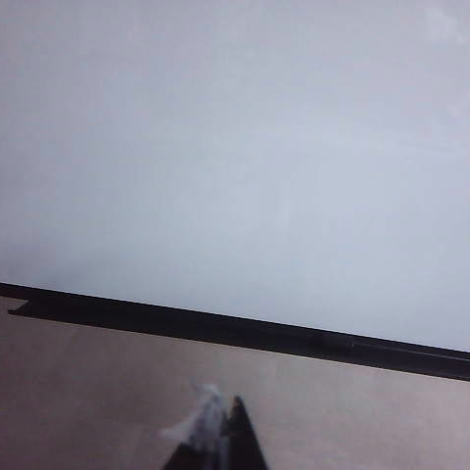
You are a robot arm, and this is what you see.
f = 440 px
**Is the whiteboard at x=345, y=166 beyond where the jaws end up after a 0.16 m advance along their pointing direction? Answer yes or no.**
yes

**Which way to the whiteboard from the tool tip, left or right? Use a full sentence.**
From the hand's current position, the whiteboard is to the right.

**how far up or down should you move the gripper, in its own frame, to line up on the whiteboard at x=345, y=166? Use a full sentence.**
The gripper's vertical error to the whiteboard at x=345, y=166, expressed in its own frame, is 0.051 m down.

